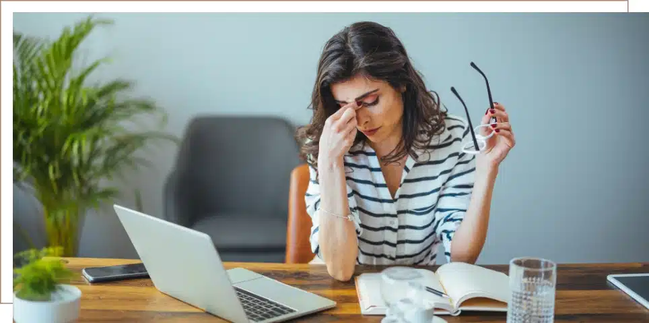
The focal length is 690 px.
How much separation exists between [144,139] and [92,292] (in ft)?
6.42

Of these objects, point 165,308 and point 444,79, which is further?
point 444,79

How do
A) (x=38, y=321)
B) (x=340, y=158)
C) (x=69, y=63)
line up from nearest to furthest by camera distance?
1. (x=38, y=321)
2. (x=340, y=158)
3. (x=69, y=63)

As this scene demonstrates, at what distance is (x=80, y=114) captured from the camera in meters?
2.89

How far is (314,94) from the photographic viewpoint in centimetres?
165

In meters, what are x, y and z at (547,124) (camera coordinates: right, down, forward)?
(1.02, -0.17, 3.16)

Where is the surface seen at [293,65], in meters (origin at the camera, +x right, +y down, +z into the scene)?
(-0.14, -0.45, 3.24)

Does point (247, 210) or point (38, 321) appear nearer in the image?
point (38, 321)

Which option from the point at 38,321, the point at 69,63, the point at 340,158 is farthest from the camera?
the point at 69,63

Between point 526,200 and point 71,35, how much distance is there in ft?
7.22

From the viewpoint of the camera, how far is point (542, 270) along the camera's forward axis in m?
1.10

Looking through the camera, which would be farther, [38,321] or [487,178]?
[487,178]

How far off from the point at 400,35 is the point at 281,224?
101cm

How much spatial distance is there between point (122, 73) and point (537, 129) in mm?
1948

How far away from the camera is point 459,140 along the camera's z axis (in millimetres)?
1734

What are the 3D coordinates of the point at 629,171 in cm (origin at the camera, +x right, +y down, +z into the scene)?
(140, 5, 318)

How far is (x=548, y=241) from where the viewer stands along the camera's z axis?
3.21 m

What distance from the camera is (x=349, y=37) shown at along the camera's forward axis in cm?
159

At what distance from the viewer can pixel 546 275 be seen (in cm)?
111

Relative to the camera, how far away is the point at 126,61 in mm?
3254

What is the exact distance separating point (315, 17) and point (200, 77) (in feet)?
2.01

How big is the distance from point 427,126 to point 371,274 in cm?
46

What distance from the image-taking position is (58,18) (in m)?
3.21
